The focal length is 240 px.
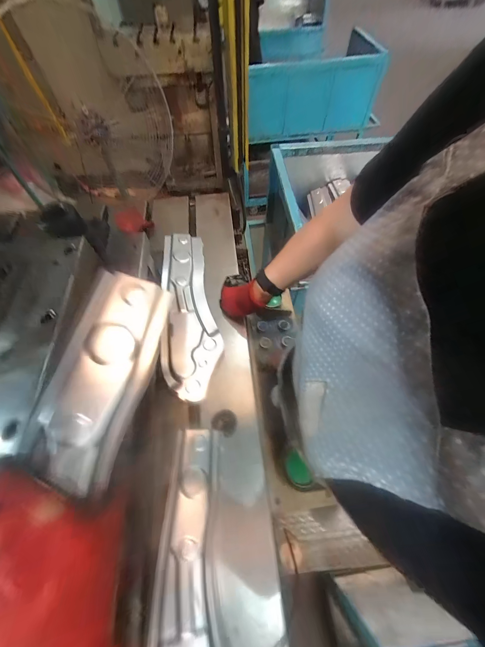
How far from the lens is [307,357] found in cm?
24.9

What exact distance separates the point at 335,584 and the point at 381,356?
4.827ft

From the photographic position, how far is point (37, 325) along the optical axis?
0.343 metres

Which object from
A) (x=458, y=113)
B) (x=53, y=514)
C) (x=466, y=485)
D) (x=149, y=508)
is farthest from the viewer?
(x=149, y=508)

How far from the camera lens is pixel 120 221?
66.9 centimetres

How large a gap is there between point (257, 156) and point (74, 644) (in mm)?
2832

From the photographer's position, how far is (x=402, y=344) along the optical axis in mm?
158

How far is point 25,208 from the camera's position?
2.004 m

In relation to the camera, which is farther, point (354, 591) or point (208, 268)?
point (354, 591)

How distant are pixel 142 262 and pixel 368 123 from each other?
2.286m

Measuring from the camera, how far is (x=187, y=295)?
0.584 meters

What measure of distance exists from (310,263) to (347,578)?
1453 mm

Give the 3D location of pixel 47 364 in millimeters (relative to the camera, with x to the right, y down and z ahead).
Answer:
(-250, 52, 310)

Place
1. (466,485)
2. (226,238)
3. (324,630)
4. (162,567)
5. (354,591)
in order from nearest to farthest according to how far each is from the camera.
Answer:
(466,485) < (162,567) < (226,238) < (324,630) < (354,591)

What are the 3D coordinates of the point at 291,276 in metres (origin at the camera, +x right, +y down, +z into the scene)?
(0.088, -0.084, 0.436)

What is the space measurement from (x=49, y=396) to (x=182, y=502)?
28.7 cm

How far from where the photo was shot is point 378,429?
0.161 metres

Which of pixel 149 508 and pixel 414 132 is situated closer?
pixel 414 132

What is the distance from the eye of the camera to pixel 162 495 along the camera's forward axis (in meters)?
0.457

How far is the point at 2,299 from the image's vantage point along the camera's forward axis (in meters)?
0.359

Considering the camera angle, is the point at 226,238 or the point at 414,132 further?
the point at 226,238

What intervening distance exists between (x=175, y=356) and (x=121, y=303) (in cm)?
25.1

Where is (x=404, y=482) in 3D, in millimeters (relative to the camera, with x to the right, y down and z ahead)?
(93, 91, 139)
